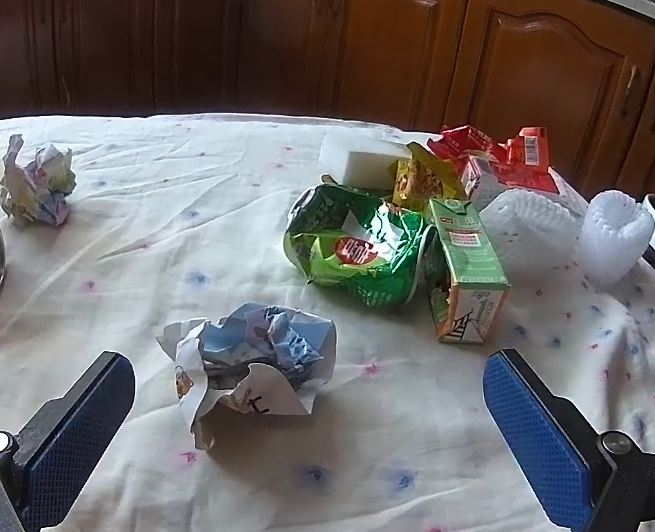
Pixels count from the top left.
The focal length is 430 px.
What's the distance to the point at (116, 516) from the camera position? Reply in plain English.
Roughly 134 millimetres from the viewpoint.

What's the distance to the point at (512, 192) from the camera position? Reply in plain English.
Roughly 280 millimetres from the viewpoint.

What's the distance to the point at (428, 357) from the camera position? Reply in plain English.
Roughly 225 millimetres from the viewpoint.

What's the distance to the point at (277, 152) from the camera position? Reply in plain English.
Roughly 398 millimetres from the viewpoint.

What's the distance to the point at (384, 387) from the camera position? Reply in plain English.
Roughly 206 millimetres from the viewpoint.

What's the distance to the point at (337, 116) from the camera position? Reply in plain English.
Roughly 1241 millimetres from the viewpoint.

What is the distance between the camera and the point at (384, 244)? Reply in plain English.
Estimated at 248 millimetres.

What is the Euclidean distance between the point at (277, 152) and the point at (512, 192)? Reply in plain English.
approx 223 millimetres

